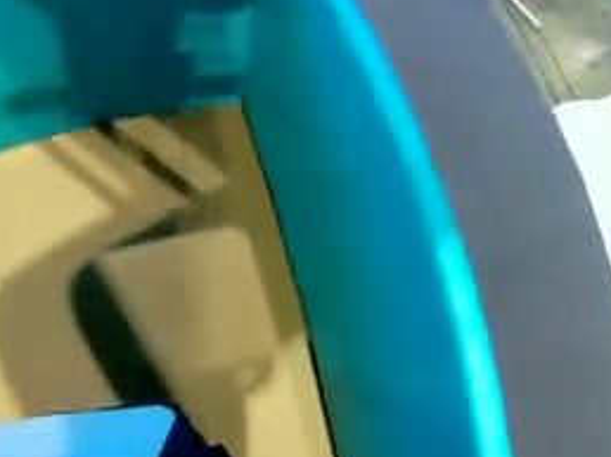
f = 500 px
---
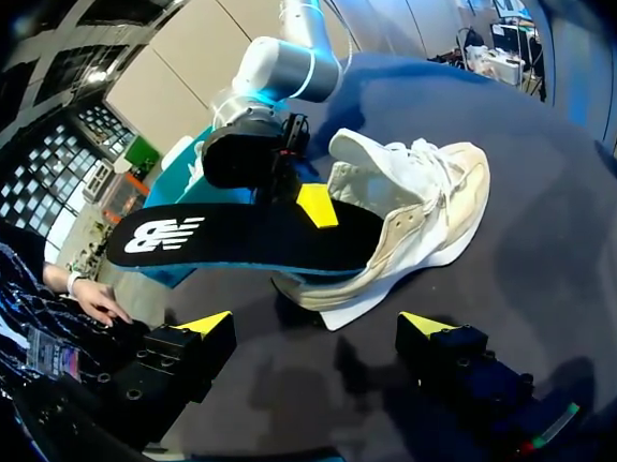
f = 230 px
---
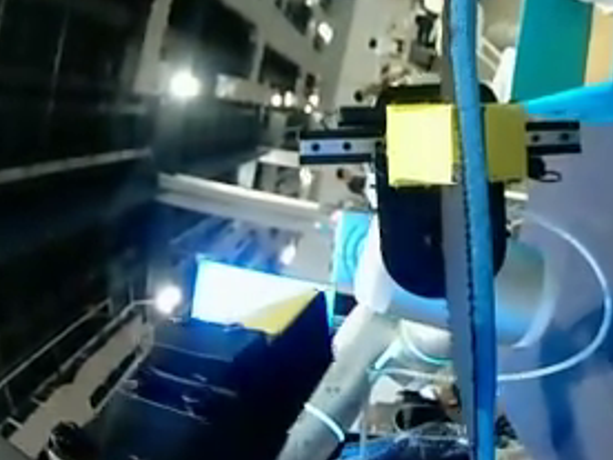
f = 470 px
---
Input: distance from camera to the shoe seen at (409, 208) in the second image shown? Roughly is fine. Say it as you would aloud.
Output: Seventeen centimetres
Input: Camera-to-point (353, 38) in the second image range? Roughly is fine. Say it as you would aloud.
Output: One hundred forty-nine centimetres
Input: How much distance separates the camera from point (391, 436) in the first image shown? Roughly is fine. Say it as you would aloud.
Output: Sixteen centimetres
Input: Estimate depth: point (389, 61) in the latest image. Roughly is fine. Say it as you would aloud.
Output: Six hundred fifty-one centimetres
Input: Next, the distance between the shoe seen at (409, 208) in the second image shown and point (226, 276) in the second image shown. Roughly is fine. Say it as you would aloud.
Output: Thirty-four centimetres
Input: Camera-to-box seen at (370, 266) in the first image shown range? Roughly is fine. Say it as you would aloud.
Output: Sixteen centimetres
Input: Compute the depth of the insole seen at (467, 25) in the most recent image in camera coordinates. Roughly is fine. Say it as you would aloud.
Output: Eleven centimetres
